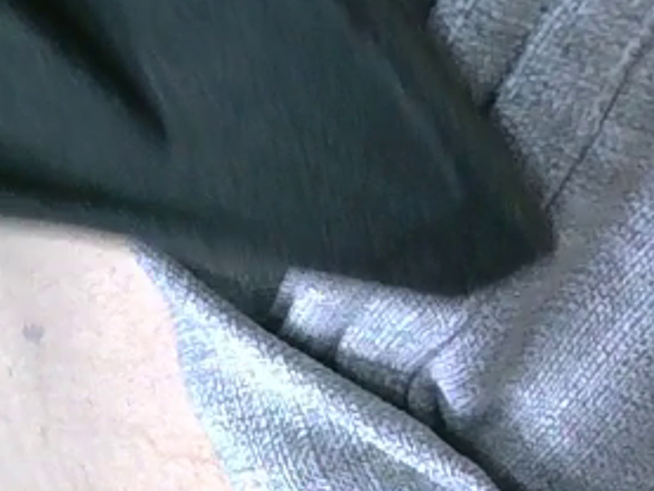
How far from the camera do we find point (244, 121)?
9.0 cm

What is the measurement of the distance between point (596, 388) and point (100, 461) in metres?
0.171

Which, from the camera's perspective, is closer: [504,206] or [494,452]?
[504,206]

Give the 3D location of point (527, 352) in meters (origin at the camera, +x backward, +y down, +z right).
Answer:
(-0.126, 0.013, 0.025)

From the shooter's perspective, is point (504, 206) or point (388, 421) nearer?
point (504, 206)

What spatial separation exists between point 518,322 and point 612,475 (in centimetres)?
2.6

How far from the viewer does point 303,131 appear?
90mm

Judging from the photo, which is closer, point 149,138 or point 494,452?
point 149,138

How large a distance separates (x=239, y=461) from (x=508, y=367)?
4.3 cm

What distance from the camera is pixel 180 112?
9.0 cm

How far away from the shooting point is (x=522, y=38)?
10.7 cm

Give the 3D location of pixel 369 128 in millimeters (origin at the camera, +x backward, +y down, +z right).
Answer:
(-89, -10, 4)

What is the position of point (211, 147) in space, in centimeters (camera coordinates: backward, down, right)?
(-9.2, -0.8, -0.9)

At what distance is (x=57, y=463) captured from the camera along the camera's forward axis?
28.6 centimetres

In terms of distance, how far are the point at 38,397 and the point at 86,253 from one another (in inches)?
2.17

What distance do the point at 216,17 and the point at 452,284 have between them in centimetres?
3.1

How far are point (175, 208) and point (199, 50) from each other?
0.015m

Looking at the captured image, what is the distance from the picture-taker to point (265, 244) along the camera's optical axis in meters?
0.096

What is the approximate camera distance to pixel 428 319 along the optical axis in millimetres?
127

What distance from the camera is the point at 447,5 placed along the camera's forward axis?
107 mm

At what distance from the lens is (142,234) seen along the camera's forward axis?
0.097m
